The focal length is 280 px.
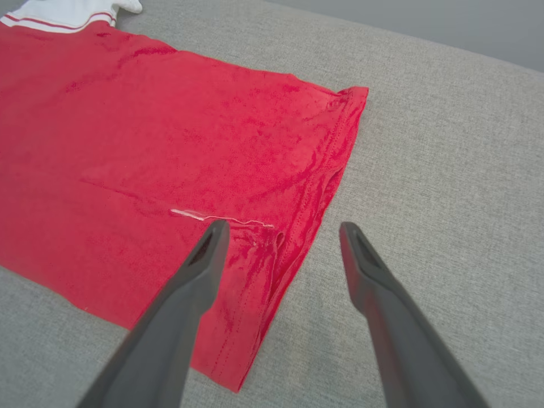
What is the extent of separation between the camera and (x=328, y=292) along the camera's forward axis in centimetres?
18.9

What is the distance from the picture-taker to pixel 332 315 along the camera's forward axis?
0.604 feet

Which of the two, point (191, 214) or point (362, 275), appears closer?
point (362, 275)

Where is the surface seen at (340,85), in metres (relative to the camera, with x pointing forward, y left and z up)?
(0.255, -0.063, 0.109)

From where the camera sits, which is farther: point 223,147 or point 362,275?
point 223,147

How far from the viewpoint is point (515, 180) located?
214mm

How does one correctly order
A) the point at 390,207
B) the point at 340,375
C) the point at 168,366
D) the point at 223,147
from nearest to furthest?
1. the point at 168,366
2. the point at 340,375
3. the point at 390,207
4. the point at 223,147

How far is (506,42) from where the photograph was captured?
0.387 meters

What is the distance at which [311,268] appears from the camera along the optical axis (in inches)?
7.65

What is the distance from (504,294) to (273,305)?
0.156 metres

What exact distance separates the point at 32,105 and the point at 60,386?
0.246 metres

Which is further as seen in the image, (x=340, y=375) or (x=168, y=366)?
(x=340, y=375)

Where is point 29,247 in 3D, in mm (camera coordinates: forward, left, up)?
(214, 190, -34)

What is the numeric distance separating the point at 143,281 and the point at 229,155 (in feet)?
0.370

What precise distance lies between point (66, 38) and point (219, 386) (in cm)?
36.8

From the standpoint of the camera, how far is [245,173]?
21.9 centimetres

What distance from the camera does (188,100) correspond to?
24.8 cm

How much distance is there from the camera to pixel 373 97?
0.248 meters

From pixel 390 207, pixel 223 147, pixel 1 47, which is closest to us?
pixel 390 207

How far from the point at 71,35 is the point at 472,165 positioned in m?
0.413

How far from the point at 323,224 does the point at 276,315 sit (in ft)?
0.232

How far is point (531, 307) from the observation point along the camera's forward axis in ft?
0.589

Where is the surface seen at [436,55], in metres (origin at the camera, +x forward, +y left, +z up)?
(0.277, -0.167, 0.151)
